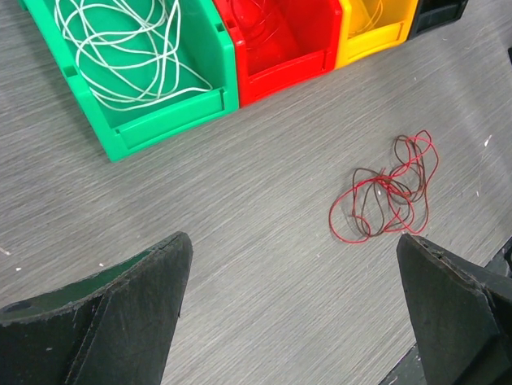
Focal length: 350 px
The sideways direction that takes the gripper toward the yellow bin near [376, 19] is right.
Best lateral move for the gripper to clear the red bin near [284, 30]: right.
